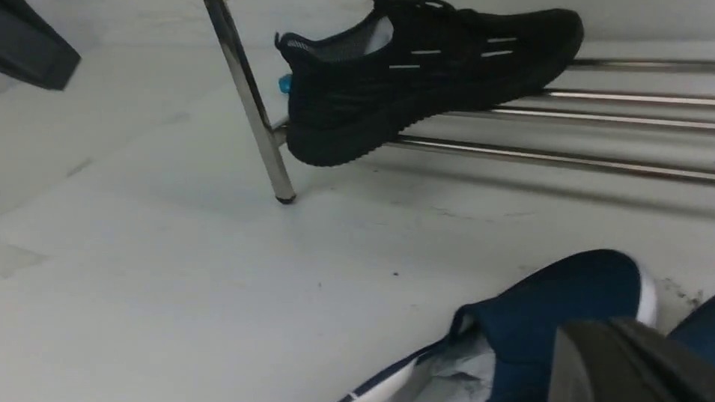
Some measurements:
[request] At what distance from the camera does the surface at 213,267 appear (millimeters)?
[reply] Around 639 millimeters.
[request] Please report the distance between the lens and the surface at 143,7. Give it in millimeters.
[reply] Around 1460 millimeters.
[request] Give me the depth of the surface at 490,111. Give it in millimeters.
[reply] Around 627 millimeters.
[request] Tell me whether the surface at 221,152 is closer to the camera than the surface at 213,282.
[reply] No.
